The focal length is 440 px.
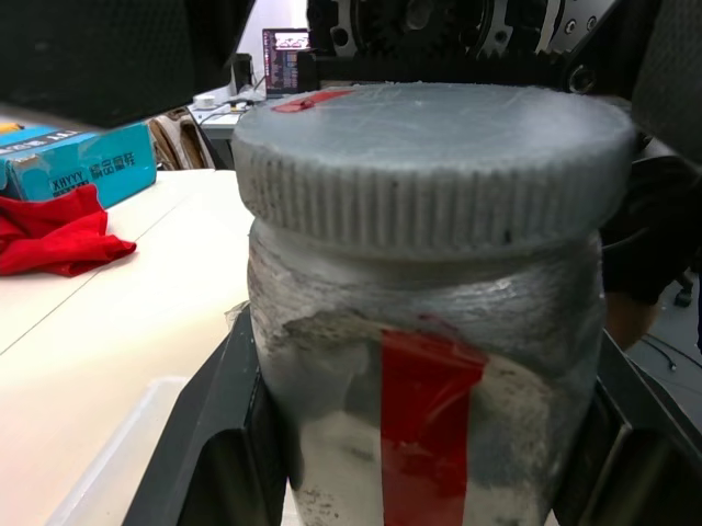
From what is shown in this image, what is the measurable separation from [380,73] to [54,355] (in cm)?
35.8

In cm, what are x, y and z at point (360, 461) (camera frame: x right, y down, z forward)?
(0.2, 2.8, 6.1)

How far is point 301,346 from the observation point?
0.187 ft

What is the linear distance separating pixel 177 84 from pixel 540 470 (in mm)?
75

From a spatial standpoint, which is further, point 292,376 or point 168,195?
point 168,195

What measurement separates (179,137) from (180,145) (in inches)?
0.78

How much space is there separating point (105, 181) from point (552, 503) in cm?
74.0

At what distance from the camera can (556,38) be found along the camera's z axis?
0.310ft

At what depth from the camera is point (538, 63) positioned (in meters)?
0.096

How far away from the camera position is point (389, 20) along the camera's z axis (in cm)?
9.6

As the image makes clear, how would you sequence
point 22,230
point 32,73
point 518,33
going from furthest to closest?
1. point 22,230
2. point 518,33
3. point 32,73

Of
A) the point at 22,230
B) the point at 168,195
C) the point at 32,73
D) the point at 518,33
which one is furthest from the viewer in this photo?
the point at 168,195

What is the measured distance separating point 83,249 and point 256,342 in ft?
1.608

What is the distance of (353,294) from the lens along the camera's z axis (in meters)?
0.053

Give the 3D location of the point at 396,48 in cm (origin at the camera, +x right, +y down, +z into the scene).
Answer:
(1.1, -5.0, 9.9)

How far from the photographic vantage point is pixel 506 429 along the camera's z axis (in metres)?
0.056

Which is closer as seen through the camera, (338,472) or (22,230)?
(338,472)

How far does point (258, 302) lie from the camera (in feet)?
0.199

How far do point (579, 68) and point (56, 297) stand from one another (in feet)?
1.571

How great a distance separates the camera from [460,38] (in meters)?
0.096

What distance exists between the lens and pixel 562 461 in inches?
2.43

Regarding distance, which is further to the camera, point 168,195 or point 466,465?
point 168,195

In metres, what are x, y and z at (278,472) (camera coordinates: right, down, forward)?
(-0.012, 0.034, 0.069)
